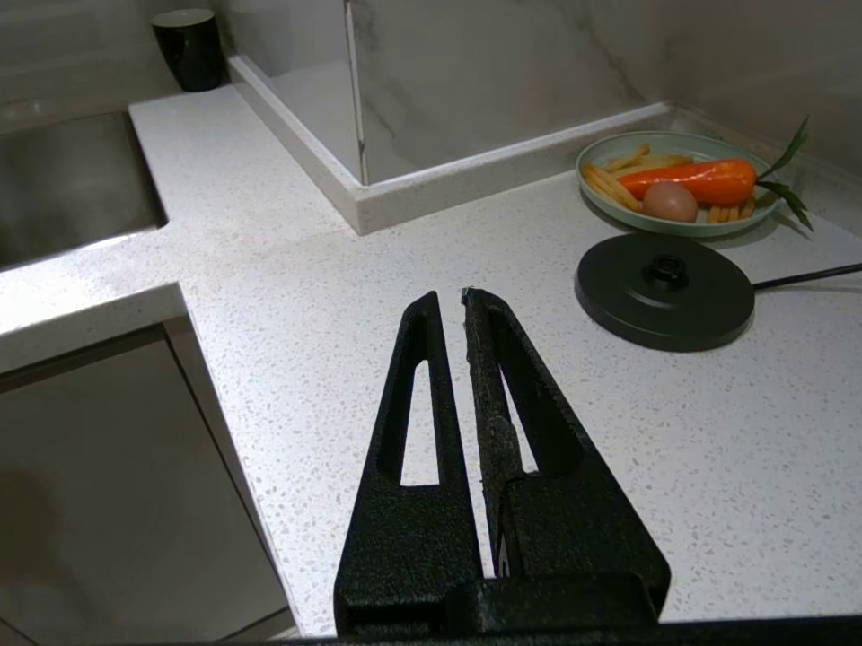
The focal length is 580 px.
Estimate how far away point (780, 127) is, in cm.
57.6
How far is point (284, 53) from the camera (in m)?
0.621
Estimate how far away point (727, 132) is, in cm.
62.3
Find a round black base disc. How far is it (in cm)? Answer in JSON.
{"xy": [665, 292], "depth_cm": 45.9}
